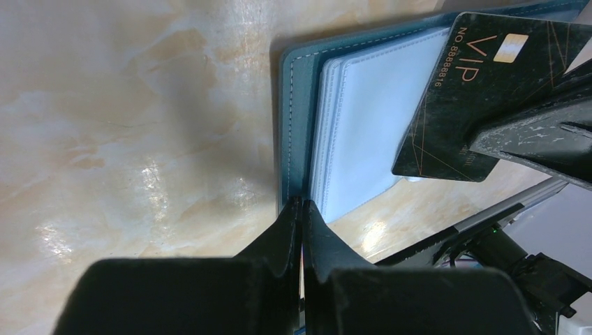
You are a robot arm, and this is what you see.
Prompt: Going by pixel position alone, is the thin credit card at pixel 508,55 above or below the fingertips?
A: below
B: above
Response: B

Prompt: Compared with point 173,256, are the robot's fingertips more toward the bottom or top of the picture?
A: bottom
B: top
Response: B

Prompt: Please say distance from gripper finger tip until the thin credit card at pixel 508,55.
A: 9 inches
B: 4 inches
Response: B

